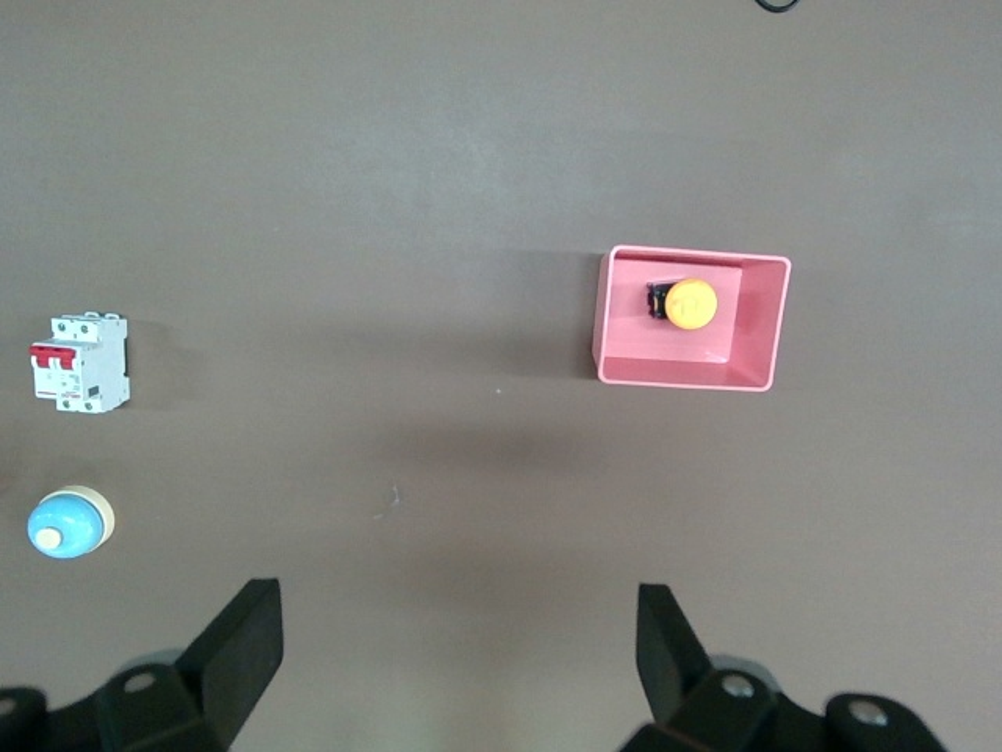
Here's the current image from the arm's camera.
Identify whichever of the pink tray and the yellow button lies farther from the camera.
=> The pink tray
Q: distance between the pink tray at x=637, y=348 and the yellow button at x=691, y=304, in meters?
=> 0.097m
With the gripper opened to 0.07m, will the yellow button fit between the fingers? Answer yes or no.
=> Yes
